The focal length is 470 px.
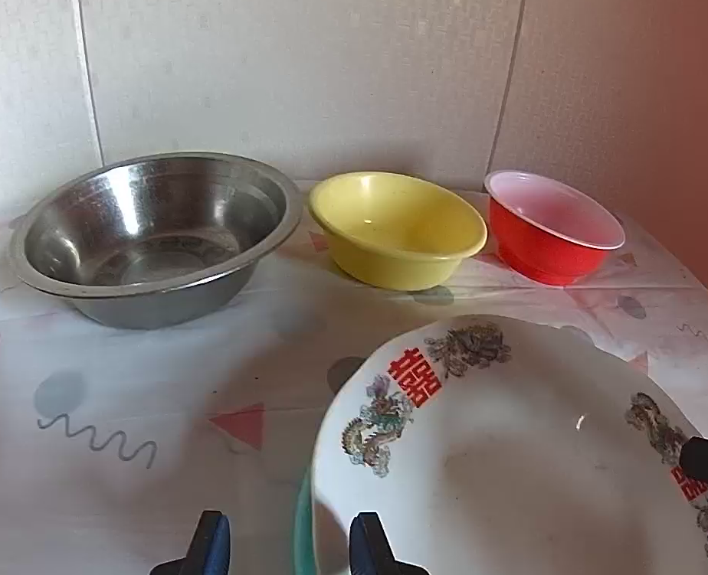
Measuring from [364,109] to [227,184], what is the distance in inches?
6.97

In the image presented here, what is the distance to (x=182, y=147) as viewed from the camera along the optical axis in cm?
39.8

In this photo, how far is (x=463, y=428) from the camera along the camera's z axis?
0.617ft

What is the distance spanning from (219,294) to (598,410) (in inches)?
7.98

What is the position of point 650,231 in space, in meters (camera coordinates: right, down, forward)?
(0.462, -0.115, 0.630)

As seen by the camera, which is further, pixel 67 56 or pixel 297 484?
pixel 67 56

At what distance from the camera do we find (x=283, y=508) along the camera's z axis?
0.174 m

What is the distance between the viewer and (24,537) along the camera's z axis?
13.9 centimetres

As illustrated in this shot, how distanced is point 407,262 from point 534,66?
32.9cm

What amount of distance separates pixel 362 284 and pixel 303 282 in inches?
1.47

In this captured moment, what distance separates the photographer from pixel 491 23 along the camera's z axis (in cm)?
40.3

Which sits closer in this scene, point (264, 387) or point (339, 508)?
point (339, 508)

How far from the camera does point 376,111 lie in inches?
17.11

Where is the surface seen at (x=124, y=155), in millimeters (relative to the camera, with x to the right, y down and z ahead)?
(-200, -131, 384)

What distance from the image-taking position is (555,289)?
1.100 ft

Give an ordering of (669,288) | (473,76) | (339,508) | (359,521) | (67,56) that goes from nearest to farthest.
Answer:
(359,521) → (339,508) → (67,56) → (669,288) → (473,76)

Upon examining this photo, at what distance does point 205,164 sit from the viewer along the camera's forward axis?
0.321 m

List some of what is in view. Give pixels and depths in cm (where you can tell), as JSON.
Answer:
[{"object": "red bowl", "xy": [554, 233], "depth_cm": 29.7}, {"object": "yellow bowl", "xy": [397, 238]}, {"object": "steel bowl", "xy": [152, 257], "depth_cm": 30.4}]
